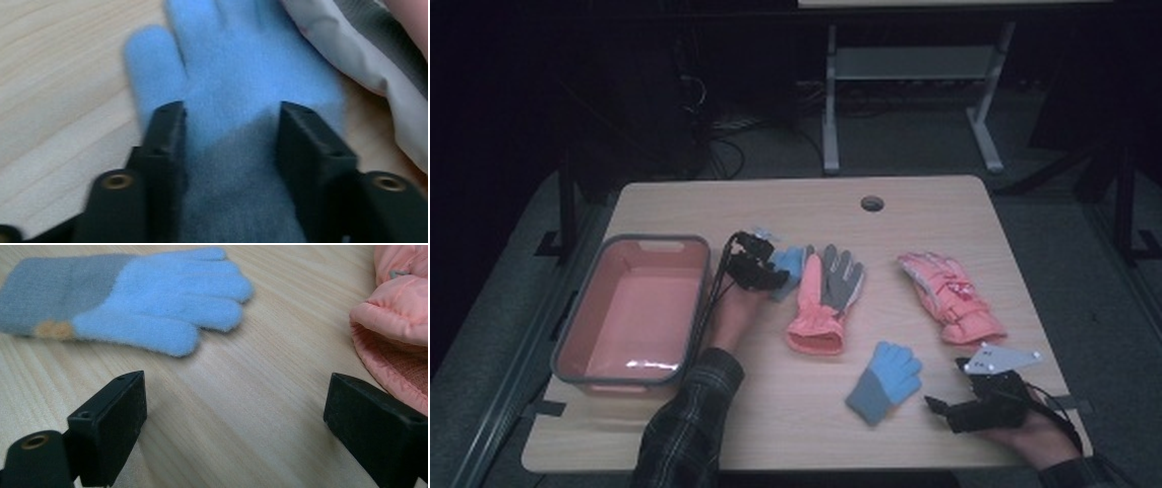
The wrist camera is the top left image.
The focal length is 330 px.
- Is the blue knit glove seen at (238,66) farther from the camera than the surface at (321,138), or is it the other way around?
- Out of the blue knit glove seen at (238,66) and the surface at (321,138), the one further from the camera is the blue knit glove seen at (238,66).
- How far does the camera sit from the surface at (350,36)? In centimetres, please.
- The estimated depth of the surface at (350,36) from the camera is 10.3 cm.
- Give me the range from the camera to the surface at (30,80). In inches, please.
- In camera coordinates, the surface at (30,80) has a depth of 4.8 in.
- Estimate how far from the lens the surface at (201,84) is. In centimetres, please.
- The distance from the camera to the surface at (201,84) is 10.3 cm.
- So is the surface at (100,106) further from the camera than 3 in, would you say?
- yes
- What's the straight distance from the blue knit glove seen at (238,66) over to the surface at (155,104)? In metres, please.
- The blue knit glove seen at (238,66) and the surface at (155,104) are 0.030 m apart.
